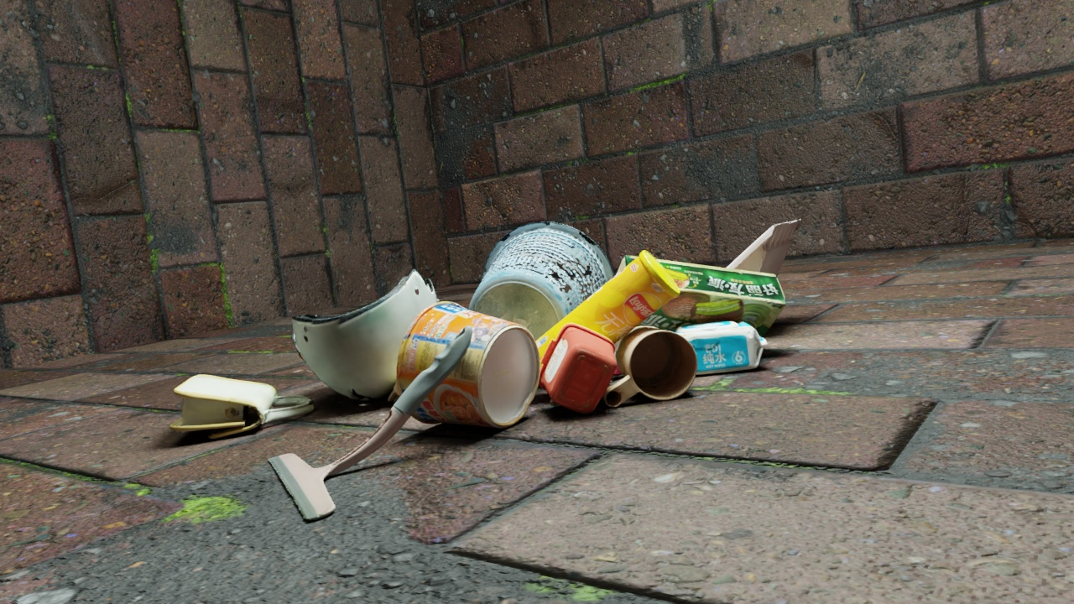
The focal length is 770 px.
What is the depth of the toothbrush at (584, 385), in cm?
102.5
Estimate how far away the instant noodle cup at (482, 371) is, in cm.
90.6
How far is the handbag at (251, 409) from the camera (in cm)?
108.2
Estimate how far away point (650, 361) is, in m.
0.924
